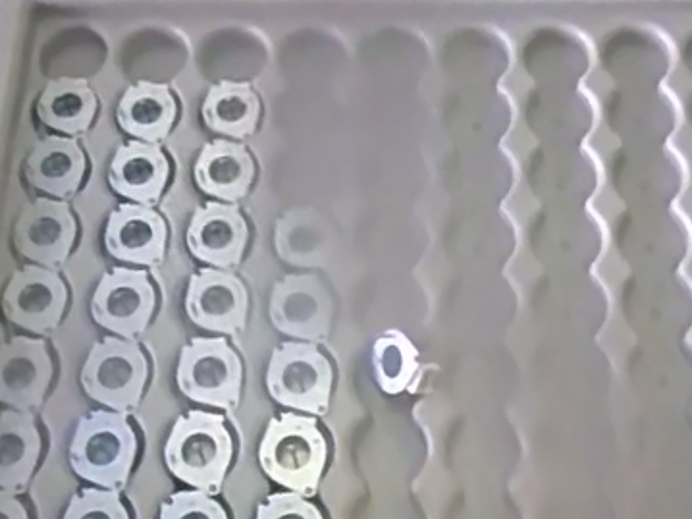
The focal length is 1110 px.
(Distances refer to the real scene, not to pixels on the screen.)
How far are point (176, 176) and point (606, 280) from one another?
7.32 inches

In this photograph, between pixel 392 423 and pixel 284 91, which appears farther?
pixel 284 91

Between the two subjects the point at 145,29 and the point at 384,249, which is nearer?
the point at 384,249

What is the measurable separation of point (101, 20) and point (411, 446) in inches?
9.55

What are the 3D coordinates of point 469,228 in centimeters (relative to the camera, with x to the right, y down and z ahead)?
(5.2, -1.3, 46.3)

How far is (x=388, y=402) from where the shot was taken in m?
0.43

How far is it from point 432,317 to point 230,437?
3.61 inches

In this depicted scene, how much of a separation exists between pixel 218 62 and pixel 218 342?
13.4 cm

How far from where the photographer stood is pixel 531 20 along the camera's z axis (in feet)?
1.64

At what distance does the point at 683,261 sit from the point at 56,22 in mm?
298

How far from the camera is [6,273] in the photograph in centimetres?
45.8

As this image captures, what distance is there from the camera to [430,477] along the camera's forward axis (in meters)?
0.42

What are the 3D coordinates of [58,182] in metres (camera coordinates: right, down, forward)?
(-0.121, -0.033, 0.482)

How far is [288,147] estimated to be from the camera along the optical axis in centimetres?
48.3

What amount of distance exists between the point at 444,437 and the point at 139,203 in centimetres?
16.2

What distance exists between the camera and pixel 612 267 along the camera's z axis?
0.45 m

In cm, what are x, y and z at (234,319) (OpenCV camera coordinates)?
(-4.4, 2.4, 44.7)

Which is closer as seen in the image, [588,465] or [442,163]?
[588,465]

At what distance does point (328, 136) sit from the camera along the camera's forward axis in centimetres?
48.5

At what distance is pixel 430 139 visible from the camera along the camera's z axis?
1.573ft

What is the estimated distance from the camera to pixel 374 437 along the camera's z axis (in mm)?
426
